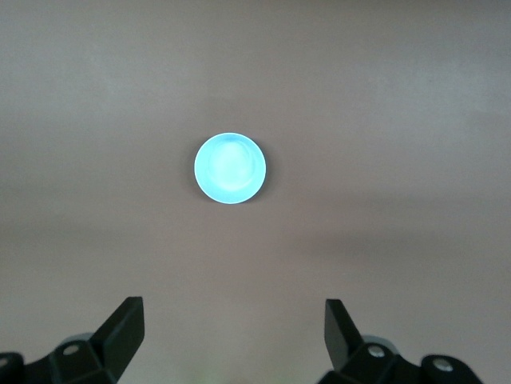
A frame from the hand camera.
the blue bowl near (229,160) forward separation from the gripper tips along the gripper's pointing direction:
40.3 cm
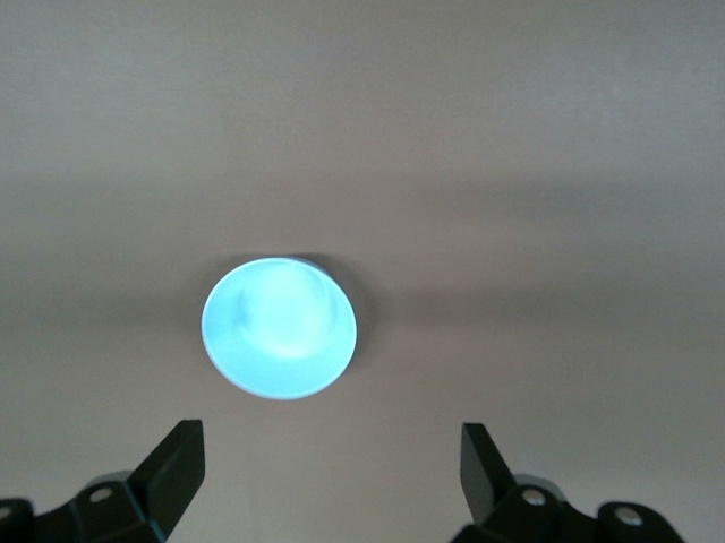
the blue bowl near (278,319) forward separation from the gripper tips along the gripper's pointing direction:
21.9 cm
